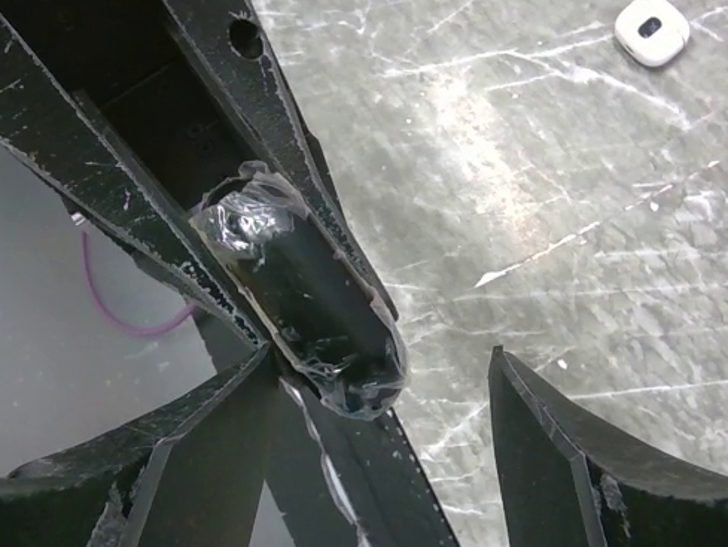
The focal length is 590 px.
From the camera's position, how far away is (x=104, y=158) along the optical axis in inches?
5.51

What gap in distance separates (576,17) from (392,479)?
1.329 ft

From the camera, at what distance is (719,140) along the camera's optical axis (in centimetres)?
44.2

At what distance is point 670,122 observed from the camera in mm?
452

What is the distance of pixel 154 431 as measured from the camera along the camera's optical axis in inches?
3.64

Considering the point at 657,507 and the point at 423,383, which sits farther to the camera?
the point at 423,383

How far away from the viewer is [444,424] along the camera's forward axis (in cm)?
45.4

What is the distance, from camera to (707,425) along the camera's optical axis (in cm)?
41.5

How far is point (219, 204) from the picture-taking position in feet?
0.46

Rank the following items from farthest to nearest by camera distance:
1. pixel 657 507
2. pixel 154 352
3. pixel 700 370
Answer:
pixel 154 352 > pixel 700 370 > pixel 657 507

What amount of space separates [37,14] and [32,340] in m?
0.47

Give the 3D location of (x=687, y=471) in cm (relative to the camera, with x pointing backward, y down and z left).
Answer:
(-7.2, 2.6, -4.2)

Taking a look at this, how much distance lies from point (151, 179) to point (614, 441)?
117 mm

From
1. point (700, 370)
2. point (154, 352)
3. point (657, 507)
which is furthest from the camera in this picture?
point (154, 352)

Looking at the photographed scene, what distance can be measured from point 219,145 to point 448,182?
32.3 centimetres

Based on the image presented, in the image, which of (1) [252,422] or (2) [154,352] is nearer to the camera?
(1) [252,422]

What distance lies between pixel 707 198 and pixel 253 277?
0.42 metres

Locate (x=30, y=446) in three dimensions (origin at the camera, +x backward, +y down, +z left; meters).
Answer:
(-0.517, 0.150, 0.288)

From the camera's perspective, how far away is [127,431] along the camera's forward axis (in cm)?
9.4

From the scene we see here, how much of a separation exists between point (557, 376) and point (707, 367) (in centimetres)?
11.1

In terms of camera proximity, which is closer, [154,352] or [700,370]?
[700,370]

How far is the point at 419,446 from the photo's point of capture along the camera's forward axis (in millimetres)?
455

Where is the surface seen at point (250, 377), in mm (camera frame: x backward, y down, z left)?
(-124, 22, 24)
